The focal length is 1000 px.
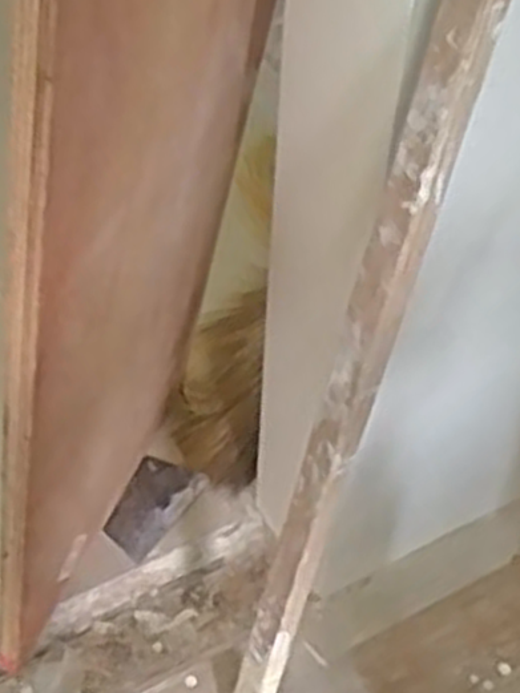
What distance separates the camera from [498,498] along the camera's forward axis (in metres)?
0.948

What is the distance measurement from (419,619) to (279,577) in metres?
0.244

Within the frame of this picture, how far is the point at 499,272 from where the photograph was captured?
0.680 m

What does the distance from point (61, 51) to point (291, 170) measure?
28.5 centimetres

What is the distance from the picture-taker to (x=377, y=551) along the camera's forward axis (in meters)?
0.886

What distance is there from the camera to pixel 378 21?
0.504 m

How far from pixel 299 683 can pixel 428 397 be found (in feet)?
0.868

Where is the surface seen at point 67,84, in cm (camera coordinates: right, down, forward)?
(-7.6, -10.4, 38.8)

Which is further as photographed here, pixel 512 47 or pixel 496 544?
pixel 496 544

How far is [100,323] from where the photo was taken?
0.600m

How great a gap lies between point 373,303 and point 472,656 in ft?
1.437

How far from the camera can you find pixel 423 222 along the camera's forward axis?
1.660 feet

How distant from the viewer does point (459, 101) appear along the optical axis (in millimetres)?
468

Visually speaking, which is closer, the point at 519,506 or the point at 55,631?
the point at 55,631

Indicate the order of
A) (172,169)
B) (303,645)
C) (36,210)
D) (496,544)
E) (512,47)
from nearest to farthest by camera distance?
(36,210), (512,47), (172,169), (303,645), (496,544)

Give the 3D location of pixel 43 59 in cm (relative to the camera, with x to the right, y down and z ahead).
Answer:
(-8.1, -10.8, 36.6)

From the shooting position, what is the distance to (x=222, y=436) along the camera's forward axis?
97.5cm

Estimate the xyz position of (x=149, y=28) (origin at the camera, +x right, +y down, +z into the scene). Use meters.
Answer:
(-0.052, -0.149, 0.460)

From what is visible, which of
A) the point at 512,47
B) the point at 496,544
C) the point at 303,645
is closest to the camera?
the point at 512,47

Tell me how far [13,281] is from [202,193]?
282 mm

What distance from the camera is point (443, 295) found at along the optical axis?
0.660m

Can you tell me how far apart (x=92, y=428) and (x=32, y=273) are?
0.277m

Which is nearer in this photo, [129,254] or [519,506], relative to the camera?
[129,254]
